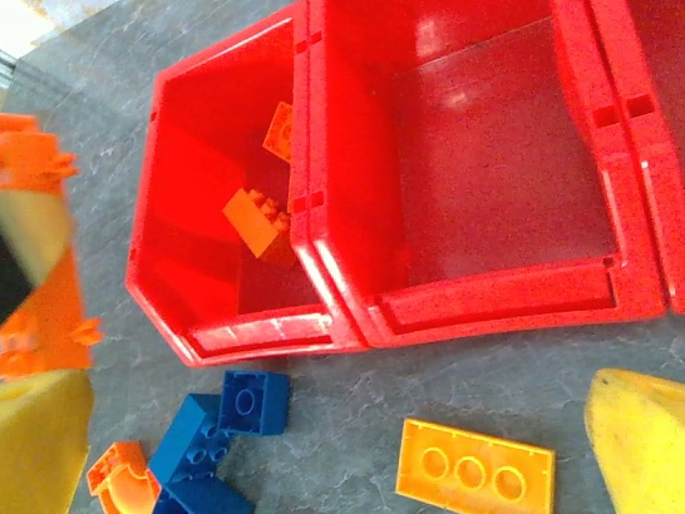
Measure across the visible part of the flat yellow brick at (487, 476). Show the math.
Actual span ≈ 6.5 cm
Opposite edges: (400, 458), (553, 491)
Span in pixels = √((553 - 400)² + (491 - 458)²) = 157 px
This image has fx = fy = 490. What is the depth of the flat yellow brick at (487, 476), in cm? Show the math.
Distance = focal length × actual span / span in pixels = 490 × 6.5 / 157 = 20.3 cm
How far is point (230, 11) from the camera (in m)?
0.443
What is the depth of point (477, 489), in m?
0.201
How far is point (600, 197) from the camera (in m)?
0.222
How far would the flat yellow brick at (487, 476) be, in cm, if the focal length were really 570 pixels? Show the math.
Distance = focal length × actual span / span in pixels = 570 × 6.5 / 157 = 23.6 cm
